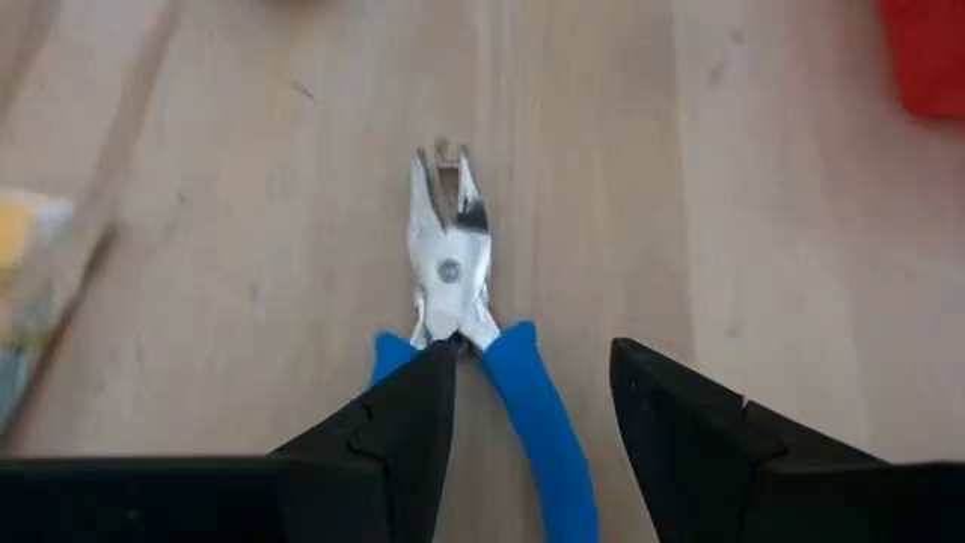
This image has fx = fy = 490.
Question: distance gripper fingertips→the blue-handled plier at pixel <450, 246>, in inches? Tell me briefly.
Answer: My estimate: 1.8 inches.

